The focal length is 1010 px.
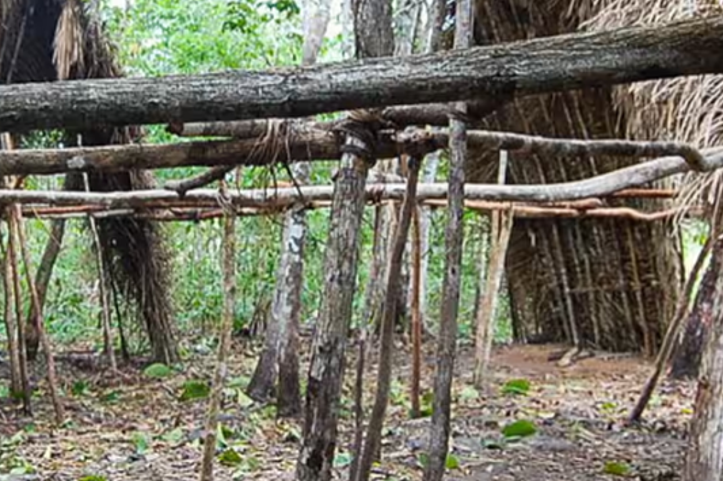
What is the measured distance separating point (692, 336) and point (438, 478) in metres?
8.53

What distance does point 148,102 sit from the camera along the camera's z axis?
2.42 m

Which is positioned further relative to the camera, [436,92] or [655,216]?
[655,216]

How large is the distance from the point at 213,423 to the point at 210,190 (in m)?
1.79

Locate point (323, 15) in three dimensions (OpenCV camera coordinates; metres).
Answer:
(-0.32, -1.87, 8.35)

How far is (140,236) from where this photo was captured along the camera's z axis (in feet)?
33.4

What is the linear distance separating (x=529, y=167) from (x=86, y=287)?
19.9 ft

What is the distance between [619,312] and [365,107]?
8996 mm

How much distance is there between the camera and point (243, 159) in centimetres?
333

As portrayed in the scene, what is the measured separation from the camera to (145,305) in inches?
414

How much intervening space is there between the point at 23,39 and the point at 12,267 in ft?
11.2

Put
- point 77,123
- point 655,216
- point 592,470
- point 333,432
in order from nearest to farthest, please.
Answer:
point 77,123
point 333,432
point 592,470
point 655,216

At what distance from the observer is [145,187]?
1008cm

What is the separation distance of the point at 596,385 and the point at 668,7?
439 centimetres

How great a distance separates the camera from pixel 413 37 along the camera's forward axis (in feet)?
26.7

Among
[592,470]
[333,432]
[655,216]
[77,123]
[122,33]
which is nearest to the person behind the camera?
[77,123]

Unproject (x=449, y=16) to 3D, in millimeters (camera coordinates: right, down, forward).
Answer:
(802, -2098, 9595)

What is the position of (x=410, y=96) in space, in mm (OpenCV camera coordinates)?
(114, -351, 2493)

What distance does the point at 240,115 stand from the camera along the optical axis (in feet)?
8.14

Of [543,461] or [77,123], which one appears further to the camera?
[543,461]

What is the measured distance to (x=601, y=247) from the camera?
1091 cm

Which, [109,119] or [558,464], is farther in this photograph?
[558,464]

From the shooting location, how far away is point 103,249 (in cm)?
1017
